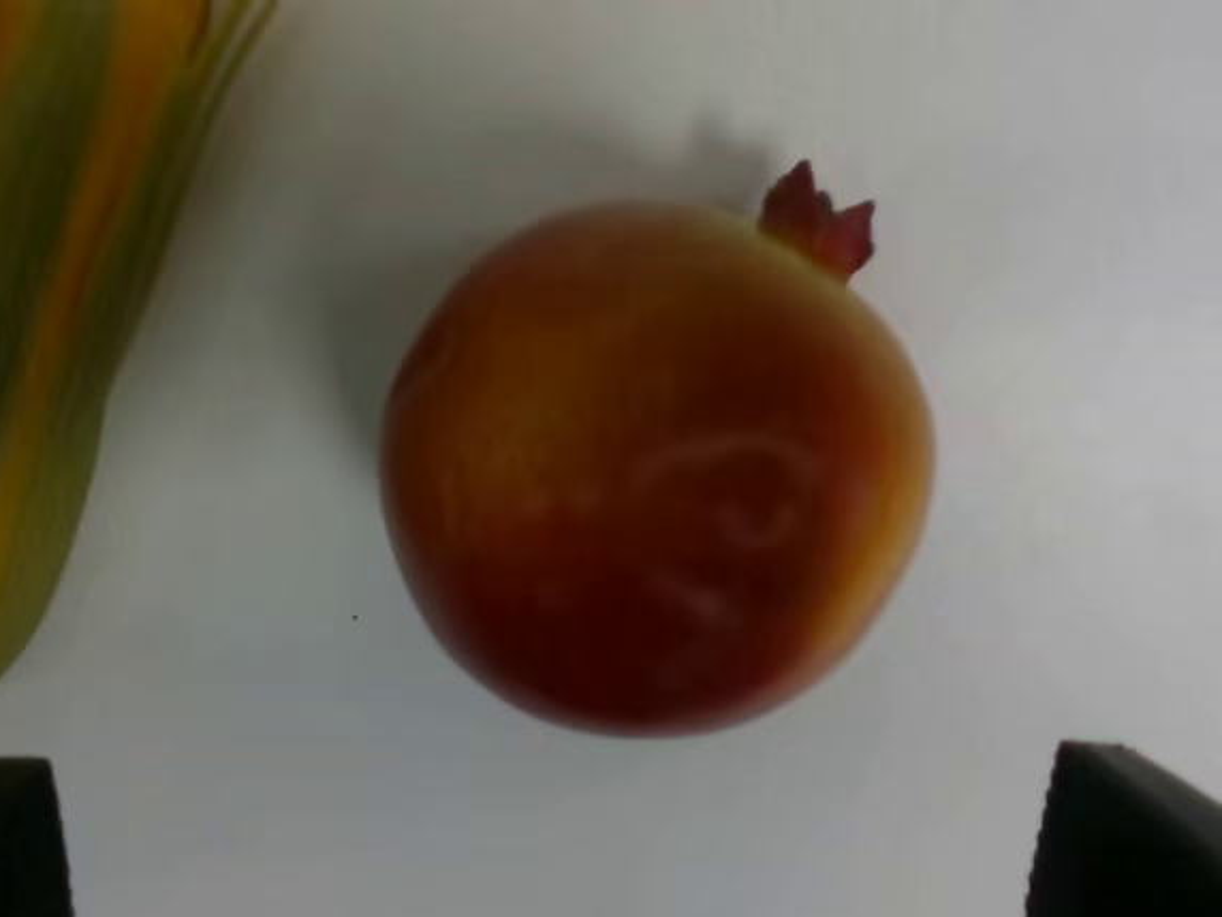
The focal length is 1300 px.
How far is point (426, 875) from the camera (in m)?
0.257
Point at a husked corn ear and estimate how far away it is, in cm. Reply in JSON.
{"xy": [3, 323], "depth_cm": 19.5}
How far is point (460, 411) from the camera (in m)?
0.163
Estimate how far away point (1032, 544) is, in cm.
23.1
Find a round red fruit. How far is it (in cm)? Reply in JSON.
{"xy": [656, 464], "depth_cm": 15.5}
